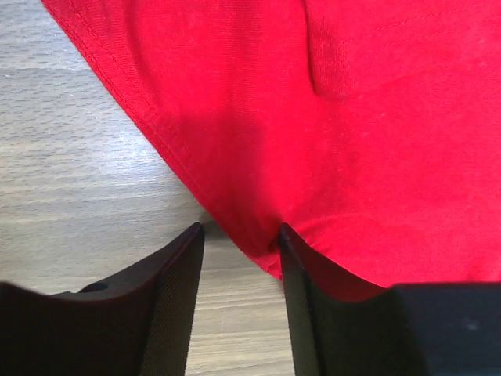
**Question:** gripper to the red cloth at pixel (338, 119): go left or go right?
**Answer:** Confirmed: right.

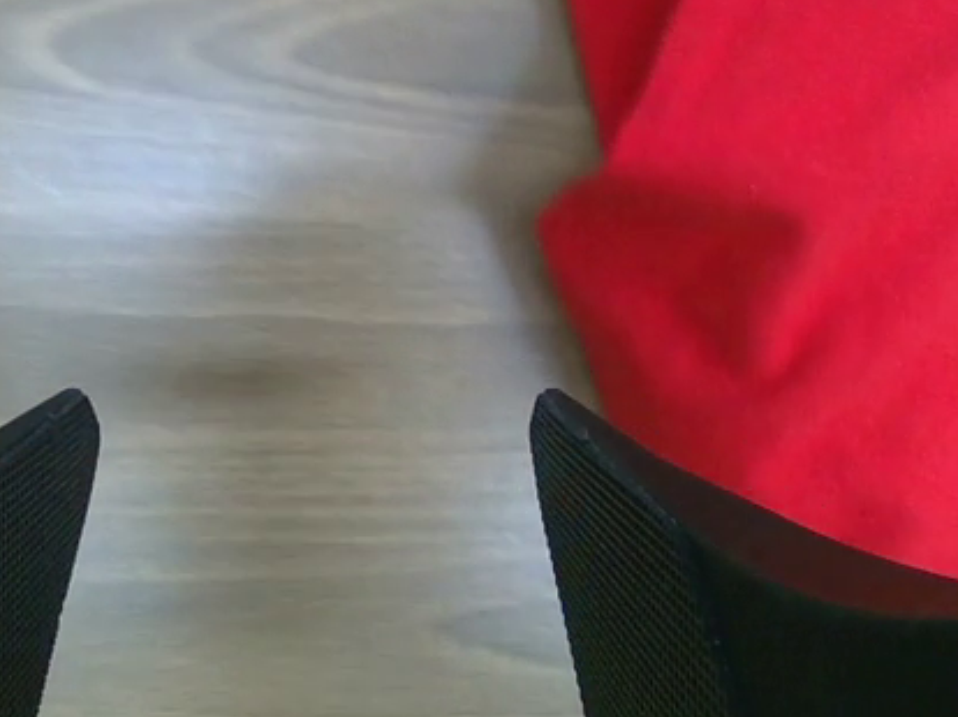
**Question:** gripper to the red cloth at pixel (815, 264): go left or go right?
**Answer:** Confirmed: right.

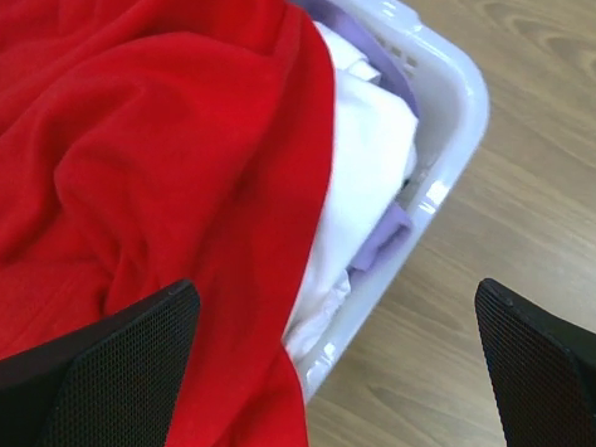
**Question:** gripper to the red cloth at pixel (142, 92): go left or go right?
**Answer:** Confirmed: left.

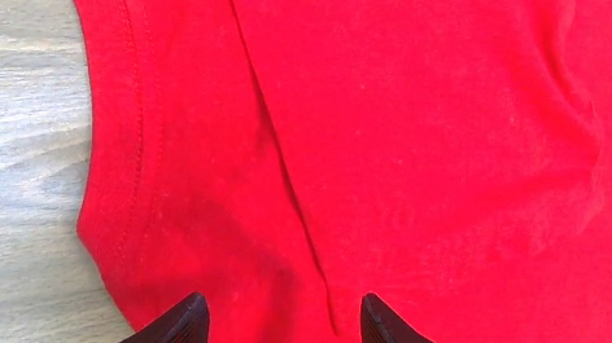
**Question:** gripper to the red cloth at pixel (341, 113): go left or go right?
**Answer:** Confirmed: right.

